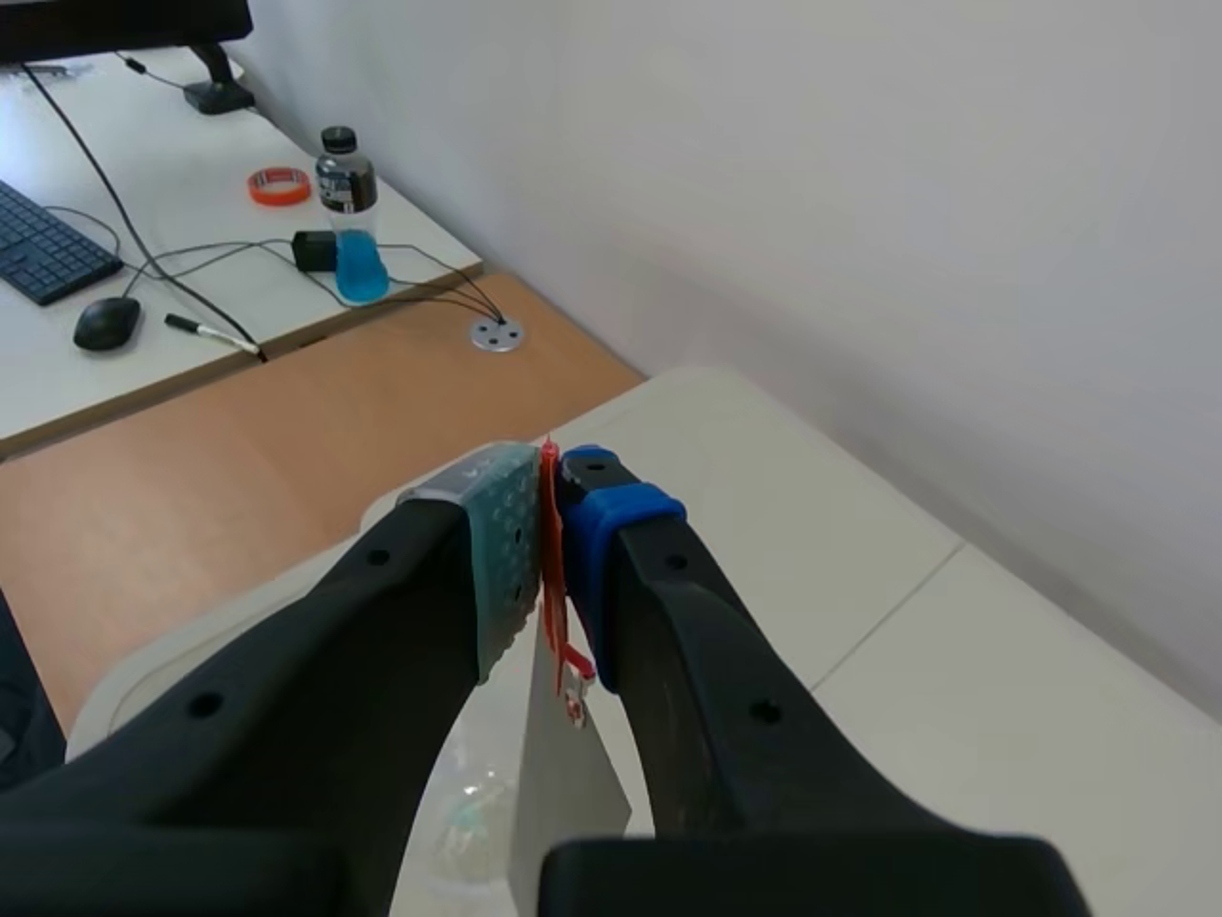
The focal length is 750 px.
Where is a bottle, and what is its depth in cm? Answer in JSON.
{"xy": [346, 172], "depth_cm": 88.2}
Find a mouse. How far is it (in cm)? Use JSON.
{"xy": [107, 319], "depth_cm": 89.6}
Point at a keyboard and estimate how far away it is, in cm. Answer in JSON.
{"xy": [48, 262], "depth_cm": 97.1}
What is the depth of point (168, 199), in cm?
112.3
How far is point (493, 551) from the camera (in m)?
0.109
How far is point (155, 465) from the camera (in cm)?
79.9
